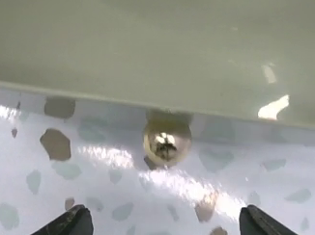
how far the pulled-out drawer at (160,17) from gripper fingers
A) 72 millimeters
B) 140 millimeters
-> B
